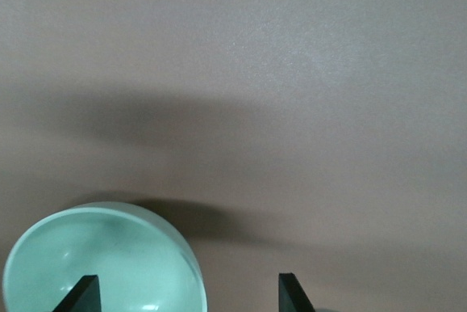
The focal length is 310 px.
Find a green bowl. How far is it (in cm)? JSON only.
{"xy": [154, 301], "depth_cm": 24.2}
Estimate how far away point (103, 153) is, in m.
0.228
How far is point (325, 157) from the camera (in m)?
0.217
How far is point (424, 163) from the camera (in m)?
0.213
